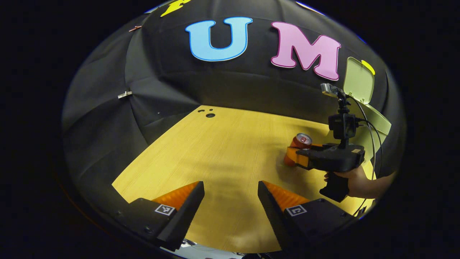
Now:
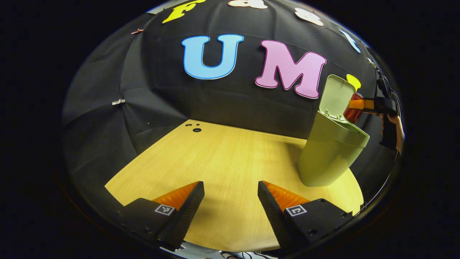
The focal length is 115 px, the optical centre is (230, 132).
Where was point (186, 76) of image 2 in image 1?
[194, 61]
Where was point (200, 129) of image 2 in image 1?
[214, 114]
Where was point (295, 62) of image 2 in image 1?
[311, 43]
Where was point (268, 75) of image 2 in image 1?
[284, 54]
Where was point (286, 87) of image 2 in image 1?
[305, 68]
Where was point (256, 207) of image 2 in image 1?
hidden
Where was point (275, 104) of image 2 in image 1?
[294, 85]
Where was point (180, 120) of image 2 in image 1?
[192, 107]
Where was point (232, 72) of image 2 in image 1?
[245, 52]
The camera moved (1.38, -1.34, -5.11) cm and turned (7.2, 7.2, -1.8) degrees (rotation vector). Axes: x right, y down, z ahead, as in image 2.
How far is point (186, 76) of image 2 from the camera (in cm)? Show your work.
Same point in image 1: (194, 61)
Lens distortion: too large to triangulate
Depth ≈ 52.8 cm
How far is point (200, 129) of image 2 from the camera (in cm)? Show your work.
Same point in image 1: (214, 114)
Lens distortion: small
Corrected for the turn = (214, 114) rotated by (-7.2, -7.2, 1.8) degrees = (200, 128)
Parallax in y = 128 − 129 = -1 px, too small to triangulate
Depth ≈ 68.3 cm
